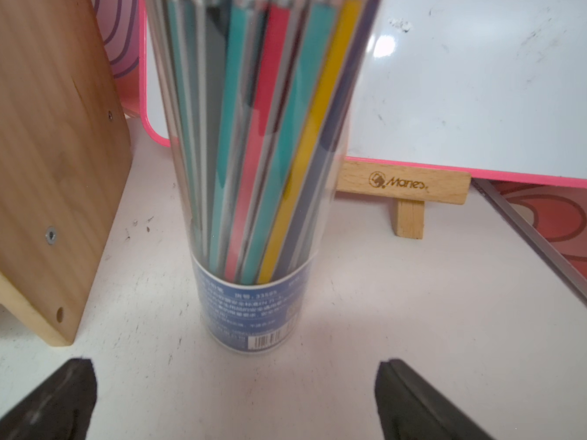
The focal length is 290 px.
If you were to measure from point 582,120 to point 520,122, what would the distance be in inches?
1.40

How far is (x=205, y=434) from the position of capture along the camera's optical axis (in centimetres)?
15.0

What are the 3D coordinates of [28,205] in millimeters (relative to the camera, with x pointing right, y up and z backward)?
(-133, 7, -125)

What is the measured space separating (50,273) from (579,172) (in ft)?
1.155

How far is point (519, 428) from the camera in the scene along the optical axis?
178mm

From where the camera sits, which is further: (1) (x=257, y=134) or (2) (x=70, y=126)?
(2) (x=70, y=126)

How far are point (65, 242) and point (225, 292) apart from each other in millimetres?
111

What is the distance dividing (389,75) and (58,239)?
0.785 feet

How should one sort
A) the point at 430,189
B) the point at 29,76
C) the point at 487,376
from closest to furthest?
the point at 29,76 < the point at 487,376 < the point at 430,189

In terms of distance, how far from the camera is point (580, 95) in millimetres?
226

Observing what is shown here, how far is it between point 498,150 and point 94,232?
29.7 cm

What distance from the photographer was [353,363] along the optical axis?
7.34 inches

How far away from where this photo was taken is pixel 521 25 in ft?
0.695

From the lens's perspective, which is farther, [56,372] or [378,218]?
[378,218]

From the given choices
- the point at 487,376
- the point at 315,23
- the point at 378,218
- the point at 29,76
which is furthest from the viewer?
the point at 378,218

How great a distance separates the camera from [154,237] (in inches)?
8.92

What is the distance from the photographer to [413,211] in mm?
249

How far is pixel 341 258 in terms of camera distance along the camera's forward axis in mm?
237

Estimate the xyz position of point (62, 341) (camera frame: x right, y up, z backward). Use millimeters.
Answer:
(-141, -69, -159)

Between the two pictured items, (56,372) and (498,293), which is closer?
(56,372)

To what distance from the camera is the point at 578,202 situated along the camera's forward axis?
0.282 meters

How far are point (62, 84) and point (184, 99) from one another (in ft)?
0.465

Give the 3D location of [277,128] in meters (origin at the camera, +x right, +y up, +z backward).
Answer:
(-0.005, 0.024, -0.082)
